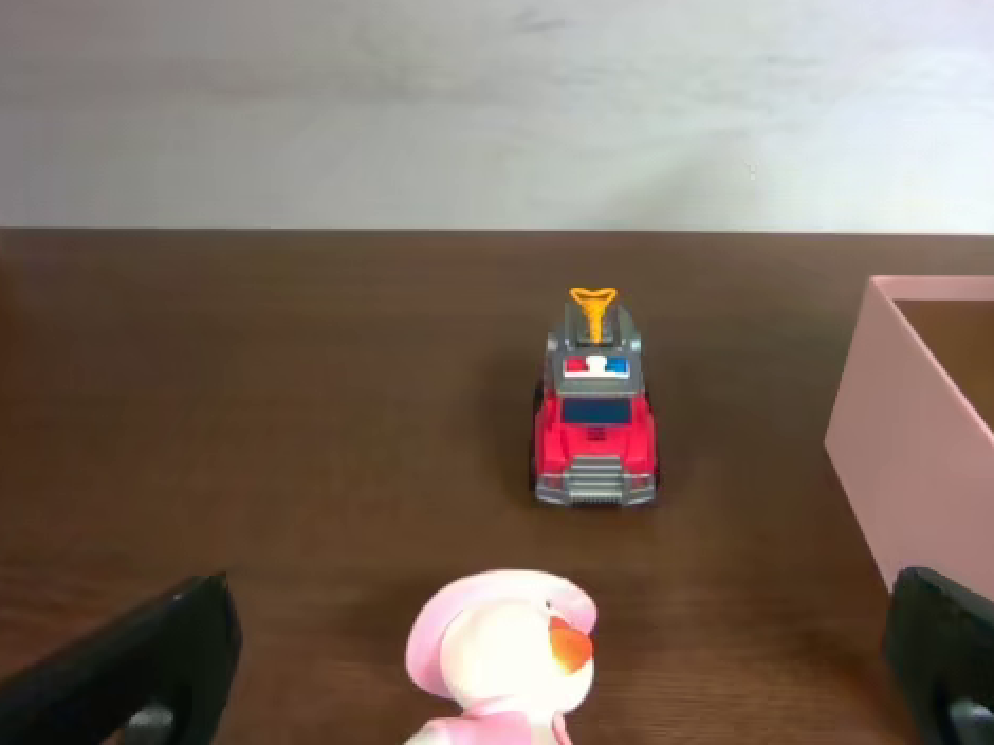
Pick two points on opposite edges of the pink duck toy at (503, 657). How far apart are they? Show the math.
Real span ≈ 6.7 cm
Opposite edges: (407, 657), (591, 657)
Apparent span = 591 − 407 = 184 px
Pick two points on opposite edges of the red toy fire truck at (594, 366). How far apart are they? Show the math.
Real span ≈ 10.7 cm
Opposite edges: (594, 291), (594, 502)
Apparent span = 502 − 291 = 211 px
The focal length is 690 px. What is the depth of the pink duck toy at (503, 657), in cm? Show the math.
Distance from the camera = focal length × real span ÷ apparent span = 690 × 6.7 ÷ 184 = 25.1 cm
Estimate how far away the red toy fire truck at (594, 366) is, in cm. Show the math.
Distance from the camera = focal length × real span ÷ apparent span = 690 × 10.7 ÷ 211 = 35.0 cm
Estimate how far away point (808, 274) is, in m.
0.554
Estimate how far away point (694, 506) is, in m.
0.344
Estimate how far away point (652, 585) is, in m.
0.305
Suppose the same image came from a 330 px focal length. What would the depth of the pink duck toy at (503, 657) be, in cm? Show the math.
Distance from the camera = focal length × real span ÷ apparent span = 330 × 6.7 ÷ 184 = 12.0 cm
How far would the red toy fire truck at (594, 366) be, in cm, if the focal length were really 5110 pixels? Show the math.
Distance from the camera = focal length × real span ÷ apparent span = 5110 × 10.7 ÷ 211 = 259.1 cm
